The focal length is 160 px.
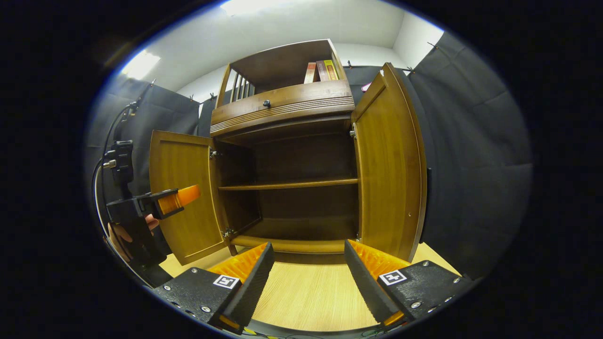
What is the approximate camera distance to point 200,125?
1116 millimetres

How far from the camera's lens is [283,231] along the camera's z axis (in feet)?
2.402

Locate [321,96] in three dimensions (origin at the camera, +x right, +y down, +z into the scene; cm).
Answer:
(6.3, -29.5, 44.9)

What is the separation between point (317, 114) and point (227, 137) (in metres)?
0.391

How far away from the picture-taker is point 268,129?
0.535 m

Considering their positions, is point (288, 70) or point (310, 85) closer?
point (310, 85)

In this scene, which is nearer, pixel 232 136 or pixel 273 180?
pixel 232 136

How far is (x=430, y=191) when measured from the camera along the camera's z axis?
0.547 feet

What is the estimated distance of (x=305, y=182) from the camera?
0.504 meters

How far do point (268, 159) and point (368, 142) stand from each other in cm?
70.6

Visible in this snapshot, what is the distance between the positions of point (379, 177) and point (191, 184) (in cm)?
61.7

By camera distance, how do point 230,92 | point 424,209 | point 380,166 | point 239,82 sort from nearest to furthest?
point 424,209
point 380,166
point 239,82
point 230,92

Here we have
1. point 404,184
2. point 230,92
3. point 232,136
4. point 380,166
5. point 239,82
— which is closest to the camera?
point 404,184

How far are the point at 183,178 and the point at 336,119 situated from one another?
0.600 meters

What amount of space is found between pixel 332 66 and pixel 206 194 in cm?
90.8

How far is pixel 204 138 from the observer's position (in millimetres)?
520

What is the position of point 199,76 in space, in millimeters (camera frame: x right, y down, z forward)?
(-1588, -1683, 1422)

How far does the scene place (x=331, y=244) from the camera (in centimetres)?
53.4

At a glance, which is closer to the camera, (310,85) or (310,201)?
(310,85)

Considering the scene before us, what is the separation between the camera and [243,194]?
2.624 ft

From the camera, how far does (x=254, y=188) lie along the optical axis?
54.3 cm

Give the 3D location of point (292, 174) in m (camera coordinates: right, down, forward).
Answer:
(-0.061, 0.009, 0.898)

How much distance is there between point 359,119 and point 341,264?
618 mm
